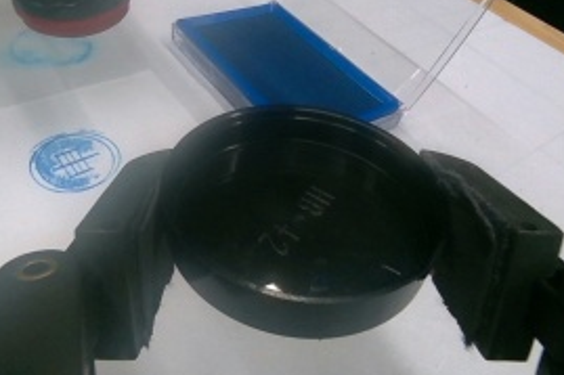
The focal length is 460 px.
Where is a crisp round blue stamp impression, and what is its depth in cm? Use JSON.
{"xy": [76, 158], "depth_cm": 22.7}
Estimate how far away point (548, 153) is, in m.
0.296
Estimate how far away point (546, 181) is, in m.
0.276
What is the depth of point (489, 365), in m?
0.187
